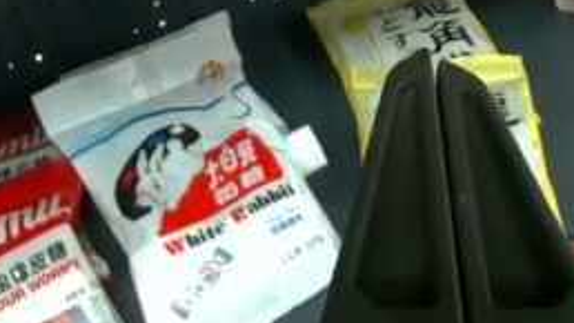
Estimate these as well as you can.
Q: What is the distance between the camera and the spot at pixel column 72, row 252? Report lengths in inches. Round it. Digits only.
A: 18
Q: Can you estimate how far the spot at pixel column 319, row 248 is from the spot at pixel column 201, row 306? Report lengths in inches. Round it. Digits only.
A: 3
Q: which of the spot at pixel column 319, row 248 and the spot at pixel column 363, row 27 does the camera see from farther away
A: spot at pixel column 363, row 27
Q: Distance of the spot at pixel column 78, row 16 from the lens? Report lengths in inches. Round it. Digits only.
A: 23
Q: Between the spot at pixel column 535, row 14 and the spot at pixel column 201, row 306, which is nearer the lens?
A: spot at pixel column 201, row 306
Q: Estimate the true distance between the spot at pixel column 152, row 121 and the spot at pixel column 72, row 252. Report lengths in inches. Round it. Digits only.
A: 4
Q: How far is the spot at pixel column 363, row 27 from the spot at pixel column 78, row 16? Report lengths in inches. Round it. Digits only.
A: 9
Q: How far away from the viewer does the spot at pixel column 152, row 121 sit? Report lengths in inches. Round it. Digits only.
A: 20
